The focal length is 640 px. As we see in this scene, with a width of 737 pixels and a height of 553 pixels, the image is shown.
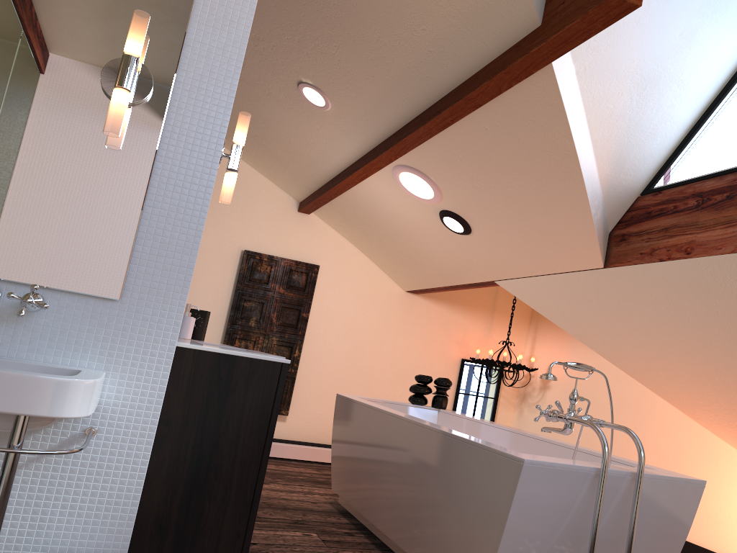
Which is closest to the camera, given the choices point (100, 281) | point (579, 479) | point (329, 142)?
point (100, 281)

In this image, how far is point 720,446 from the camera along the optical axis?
397 cm

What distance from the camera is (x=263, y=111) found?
4.20 m

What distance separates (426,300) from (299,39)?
3.04 metres

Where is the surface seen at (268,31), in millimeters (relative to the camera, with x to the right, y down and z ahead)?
(-513, -1392, 3282)

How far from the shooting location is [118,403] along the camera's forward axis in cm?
167

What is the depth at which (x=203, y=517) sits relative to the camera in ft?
6.53

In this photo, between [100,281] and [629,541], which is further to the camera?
[629,541]

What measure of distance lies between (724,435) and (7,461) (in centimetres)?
309

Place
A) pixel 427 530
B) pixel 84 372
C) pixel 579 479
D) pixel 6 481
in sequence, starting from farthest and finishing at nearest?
1. pixel 427 530
2. pixel 579 479
3. pixel 84 372
4. pixel 6 481

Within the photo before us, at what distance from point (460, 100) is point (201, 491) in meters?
1.87

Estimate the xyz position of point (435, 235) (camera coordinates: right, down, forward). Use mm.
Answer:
(452, -449, 4328)

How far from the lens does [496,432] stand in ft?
11.6

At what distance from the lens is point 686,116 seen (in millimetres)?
2906

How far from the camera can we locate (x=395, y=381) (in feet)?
18.6

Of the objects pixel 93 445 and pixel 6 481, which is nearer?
pixel 6 481

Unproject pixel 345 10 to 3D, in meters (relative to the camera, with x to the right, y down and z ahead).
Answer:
(-0.10, -1.27, 2.79)

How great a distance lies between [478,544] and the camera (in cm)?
228

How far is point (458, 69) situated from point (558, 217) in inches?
37.2

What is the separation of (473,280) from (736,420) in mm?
1945

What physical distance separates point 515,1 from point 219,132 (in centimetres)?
116

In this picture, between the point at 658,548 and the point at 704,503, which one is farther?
the point at 704,503

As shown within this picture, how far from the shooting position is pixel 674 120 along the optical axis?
2904 millimetres
